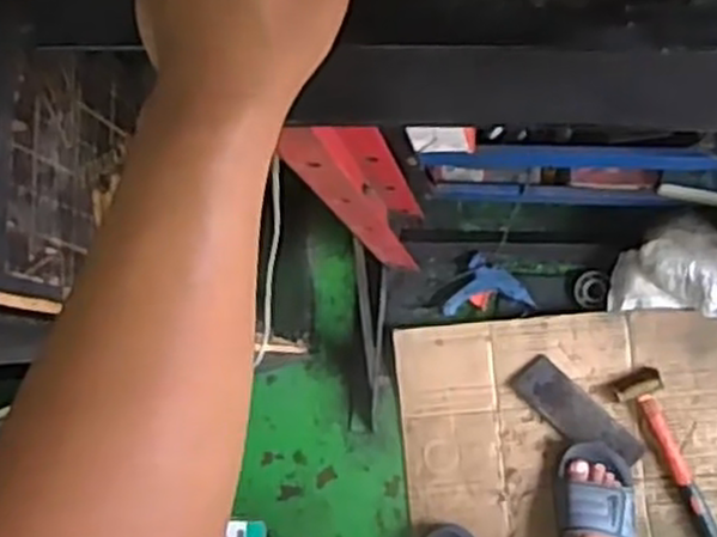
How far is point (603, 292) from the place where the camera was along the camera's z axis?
1.389m

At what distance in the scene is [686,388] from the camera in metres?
1.346

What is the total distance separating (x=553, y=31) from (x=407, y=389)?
1077mm

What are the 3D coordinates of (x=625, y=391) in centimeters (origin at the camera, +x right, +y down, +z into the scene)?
(40.3, 18.6, 136.8)

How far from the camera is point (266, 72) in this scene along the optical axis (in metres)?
0.375

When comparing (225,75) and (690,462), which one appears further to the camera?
(690,462)

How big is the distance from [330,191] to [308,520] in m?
0.683

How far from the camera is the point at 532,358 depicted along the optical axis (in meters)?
1.402

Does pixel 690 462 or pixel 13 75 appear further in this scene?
pixel 690 462

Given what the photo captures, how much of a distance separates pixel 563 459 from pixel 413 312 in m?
0.326

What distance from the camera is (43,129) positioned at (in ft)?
2.142

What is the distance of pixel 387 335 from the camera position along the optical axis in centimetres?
146.5

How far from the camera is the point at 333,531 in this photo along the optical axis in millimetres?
1446

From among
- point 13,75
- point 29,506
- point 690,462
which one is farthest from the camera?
point 690,462

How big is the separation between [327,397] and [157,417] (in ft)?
3.731

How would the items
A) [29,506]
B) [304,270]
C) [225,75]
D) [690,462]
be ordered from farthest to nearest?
[304,270] → [690,462] → [225,75] → [29,506]

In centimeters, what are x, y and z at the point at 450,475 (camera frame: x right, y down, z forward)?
(14.5, 32.0, 141.6)

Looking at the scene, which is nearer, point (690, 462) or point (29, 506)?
point (29, 506)

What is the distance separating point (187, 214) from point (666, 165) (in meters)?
1.006

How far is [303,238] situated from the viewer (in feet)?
4.879

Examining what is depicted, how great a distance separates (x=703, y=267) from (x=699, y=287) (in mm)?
31

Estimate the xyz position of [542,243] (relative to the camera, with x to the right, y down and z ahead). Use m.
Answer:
(0.291, -0.038, 1.435)

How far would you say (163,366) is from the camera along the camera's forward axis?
0.350 m
